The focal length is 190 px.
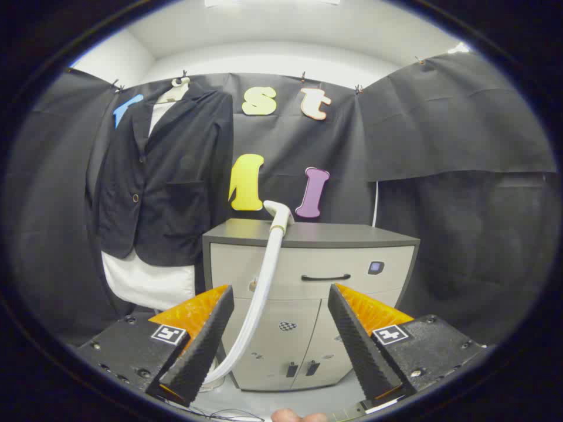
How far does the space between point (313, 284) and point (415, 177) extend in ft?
2.19

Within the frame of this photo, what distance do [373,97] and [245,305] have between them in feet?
4.11

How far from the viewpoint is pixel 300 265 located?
0.37 metres

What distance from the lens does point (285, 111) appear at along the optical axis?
0.92 m

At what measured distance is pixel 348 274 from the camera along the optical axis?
37.3cm

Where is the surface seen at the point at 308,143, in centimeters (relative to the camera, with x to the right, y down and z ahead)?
(14.5, -41.4, 95.0)

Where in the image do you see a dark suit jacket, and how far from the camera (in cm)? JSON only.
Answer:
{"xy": [162, 176], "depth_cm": 40.2}

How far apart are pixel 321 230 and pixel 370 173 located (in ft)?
2.06

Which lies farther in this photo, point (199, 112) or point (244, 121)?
point (244, 121)

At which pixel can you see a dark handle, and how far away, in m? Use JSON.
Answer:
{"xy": [325, 278], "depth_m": 0.370}

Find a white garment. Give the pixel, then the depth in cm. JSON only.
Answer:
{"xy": [147, 284], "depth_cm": 36.8}

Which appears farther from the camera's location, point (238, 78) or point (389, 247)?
point (238, 78)

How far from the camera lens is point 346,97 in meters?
0.95

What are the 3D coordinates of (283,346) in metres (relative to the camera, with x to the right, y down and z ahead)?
(0.003, 0.407, 0.370)

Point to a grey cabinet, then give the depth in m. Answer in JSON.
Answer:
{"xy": [314, 258], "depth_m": 0.370}

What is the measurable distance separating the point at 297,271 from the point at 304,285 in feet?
0.14

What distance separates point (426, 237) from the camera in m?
0.64

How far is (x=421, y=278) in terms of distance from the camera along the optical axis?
624mm

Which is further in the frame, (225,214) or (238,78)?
(238,78)

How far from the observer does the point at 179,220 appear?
1.345 ft

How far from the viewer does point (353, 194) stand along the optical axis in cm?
97.8
